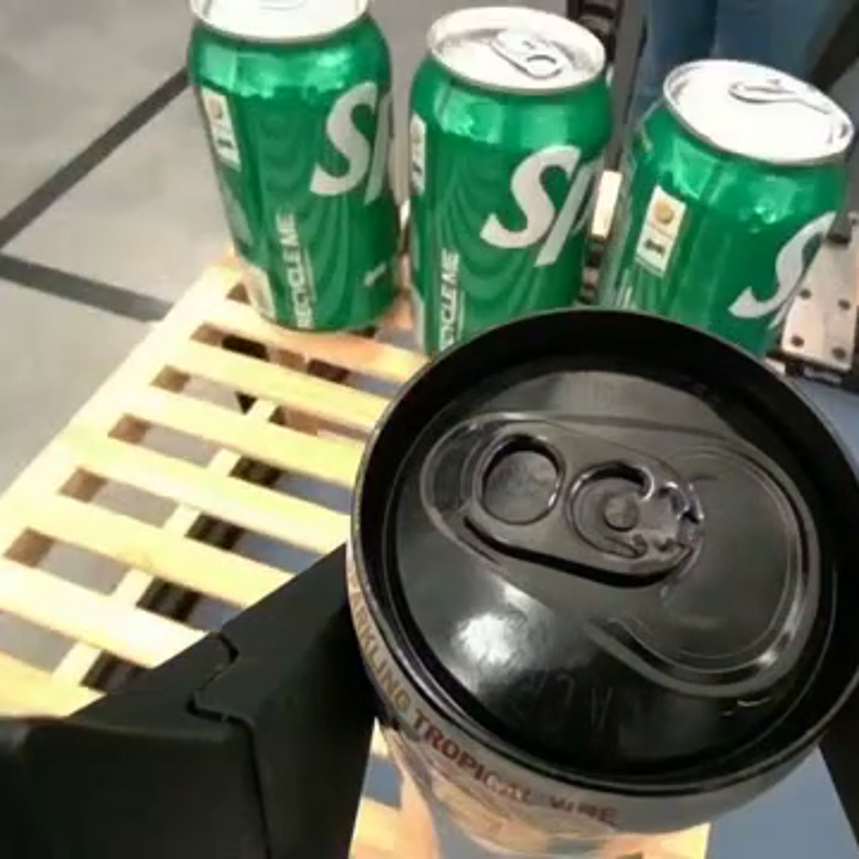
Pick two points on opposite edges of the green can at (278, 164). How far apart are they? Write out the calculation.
True size ~ 5.8 cm
Endpoints: (215, 168), (387, 159)
Size in pixels = sqrt((387 - 215)**2 + (168 - 159)**2) = 172 px
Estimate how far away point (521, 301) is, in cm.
26.9
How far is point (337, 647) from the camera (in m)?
0.079
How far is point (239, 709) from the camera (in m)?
0.060
